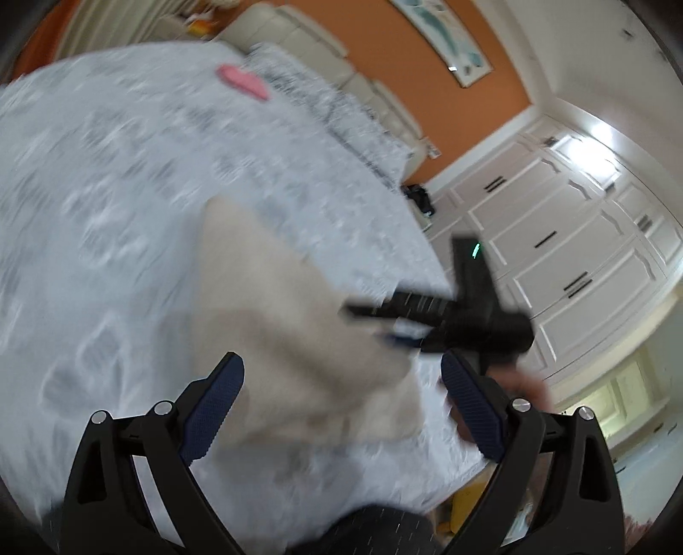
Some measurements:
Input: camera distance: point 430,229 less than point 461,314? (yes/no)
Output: No
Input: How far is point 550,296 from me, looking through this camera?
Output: About 134.8 centimeters from the camera.
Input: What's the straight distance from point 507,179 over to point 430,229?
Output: Best guess: 93.1 centimeters.
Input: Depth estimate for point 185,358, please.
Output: Looks like 19.6 centimeters.
